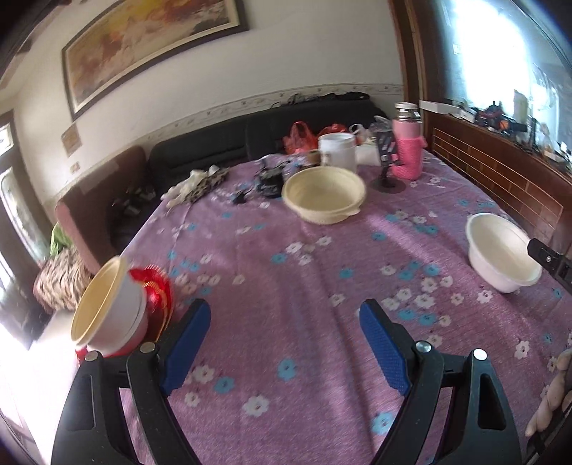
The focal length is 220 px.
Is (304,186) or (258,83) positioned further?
(258,83)

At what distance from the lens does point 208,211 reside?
50.7 centimetres

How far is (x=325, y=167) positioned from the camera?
1.385ft

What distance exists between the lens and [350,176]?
39.8cm

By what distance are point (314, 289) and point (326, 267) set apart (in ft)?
0.143

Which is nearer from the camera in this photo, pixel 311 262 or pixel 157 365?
pixel 157 365

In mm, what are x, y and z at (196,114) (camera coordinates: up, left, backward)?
(1020, 723, -1457)

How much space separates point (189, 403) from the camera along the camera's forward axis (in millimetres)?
175

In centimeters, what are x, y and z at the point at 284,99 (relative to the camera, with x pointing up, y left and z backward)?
(110.1, 0.7, -146.0)

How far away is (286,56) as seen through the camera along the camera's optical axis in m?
1.238

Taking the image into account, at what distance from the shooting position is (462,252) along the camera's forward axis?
267 mm

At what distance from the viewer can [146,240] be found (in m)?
0.452

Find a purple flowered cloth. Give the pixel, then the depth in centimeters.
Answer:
(286,286), 29.2 centimeters

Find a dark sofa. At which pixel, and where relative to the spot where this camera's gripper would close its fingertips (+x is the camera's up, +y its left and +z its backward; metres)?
[214, 142], offset (0.741, 0.513, -1.284)

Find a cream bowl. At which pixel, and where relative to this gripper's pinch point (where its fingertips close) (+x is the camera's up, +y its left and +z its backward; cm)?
[323,195], offset (12.8, -7.7, -30.5)

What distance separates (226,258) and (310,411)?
26.4 cm

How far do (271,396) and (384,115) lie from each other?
1801 millimetres

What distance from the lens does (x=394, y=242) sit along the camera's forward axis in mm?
317

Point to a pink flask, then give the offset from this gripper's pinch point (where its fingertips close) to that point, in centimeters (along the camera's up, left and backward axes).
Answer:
(408, 142), offset (25.4, -27.4, -27.1)

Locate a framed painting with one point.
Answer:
(142, 47)

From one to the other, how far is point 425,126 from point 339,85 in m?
0.746

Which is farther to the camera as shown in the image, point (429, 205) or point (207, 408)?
point (429, 205)
